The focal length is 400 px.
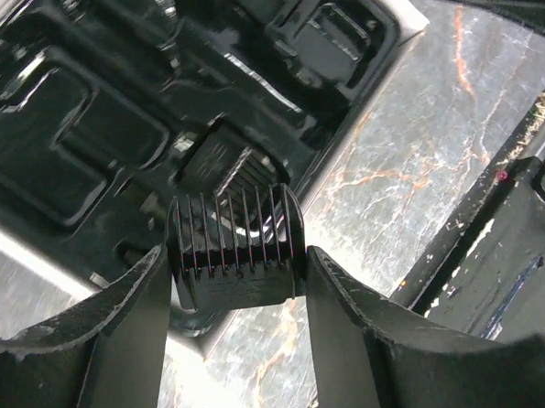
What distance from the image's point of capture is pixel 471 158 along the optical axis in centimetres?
36.3

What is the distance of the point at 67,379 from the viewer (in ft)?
0.163

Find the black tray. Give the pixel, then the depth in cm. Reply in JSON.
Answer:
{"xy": [43, 141], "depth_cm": 24.0}

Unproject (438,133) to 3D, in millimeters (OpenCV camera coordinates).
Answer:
(142, -61, 353)

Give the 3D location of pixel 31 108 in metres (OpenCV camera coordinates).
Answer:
(-0.151, -0.060, 0.238)

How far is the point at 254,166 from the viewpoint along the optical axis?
0.248 metres

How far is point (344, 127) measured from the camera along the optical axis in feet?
0.862

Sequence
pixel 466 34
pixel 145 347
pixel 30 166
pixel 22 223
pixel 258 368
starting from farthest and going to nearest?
pixel 466 34, pixel 258 368, pixel 30 166, pixel 22 223, pixel 145 347

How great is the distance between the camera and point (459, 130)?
36.0 cm

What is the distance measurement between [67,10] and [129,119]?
68 mm

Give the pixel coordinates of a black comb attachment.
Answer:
(235,228)

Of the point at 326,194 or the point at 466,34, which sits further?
the point at 466,34

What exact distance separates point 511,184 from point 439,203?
8.2cm

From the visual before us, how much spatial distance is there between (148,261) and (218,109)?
0.141 metres

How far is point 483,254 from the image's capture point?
1.190ft

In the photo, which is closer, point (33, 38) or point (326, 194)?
point (33, 38)

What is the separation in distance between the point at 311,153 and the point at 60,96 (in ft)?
0.537

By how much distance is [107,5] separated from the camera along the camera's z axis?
22.3 centimetres

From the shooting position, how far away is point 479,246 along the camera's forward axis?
36.2 cm
